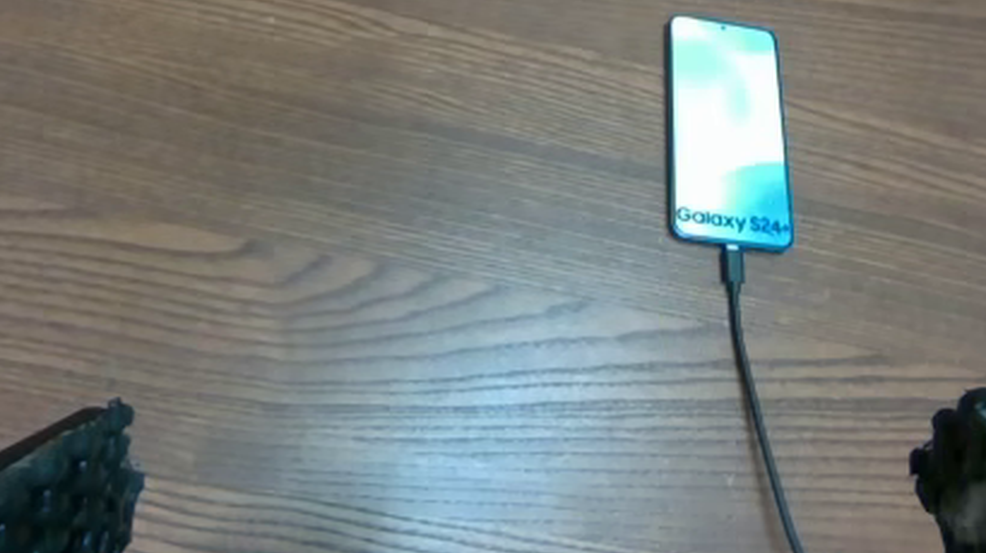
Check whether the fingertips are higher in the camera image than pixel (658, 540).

Yes.

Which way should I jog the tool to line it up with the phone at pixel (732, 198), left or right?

Pretty sure it's right.

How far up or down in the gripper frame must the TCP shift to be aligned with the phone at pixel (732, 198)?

It's 5.7 inches down.

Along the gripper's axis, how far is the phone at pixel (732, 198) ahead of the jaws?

About 13.5 inches along the axis.

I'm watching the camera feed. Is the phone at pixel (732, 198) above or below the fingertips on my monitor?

In the picture, the phone at pixel (732, 198) is above the fingertips.

